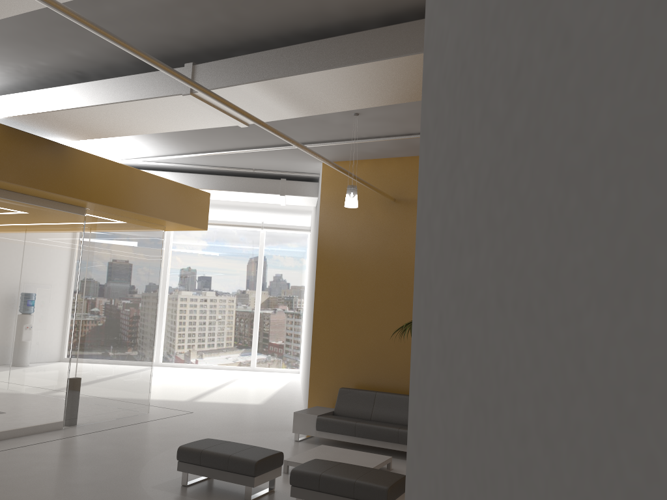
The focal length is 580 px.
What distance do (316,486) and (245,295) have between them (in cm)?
1260

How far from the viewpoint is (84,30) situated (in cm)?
561

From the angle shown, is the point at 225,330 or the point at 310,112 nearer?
the point at 310,112

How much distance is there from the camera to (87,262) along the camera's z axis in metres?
8.83

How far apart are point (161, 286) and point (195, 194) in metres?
8.00

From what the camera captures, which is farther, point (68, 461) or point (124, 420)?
point (124, 420)

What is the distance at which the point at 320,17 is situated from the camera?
5.09 meters

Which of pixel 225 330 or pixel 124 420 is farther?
pixel 225 330

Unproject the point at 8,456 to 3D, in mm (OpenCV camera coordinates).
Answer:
(-3859, 2458, 6865)

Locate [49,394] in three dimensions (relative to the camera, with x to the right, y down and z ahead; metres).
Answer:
(-4.06, 2.08, 8.27)

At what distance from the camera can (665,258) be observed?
581mm

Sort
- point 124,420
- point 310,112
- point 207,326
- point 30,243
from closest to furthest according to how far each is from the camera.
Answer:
1. point 310,112
2. point 30,243
3. point 124,420
4. point 207,326

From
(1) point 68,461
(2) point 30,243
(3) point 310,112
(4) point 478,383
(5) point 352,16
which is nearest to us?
(4) point 478,383

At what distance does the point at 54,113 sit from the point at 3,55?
76 centimetres

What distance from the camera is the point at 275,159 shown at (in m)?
10.0

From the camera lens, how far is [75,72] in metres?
6.66

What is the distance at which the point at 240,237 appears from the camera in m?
17.9

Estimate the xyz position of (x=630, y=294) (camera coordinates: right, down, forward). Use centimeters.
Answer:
(33, 5, 64)

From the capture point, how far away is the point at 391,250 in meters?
9.31

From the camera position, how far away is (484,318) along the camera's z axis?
1.11 metres

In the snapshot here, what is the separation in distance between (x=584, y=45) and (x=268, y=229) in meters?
14.7

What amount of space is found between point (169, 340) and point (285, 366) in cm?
358

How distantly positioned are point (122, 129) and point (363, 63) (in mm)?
3656
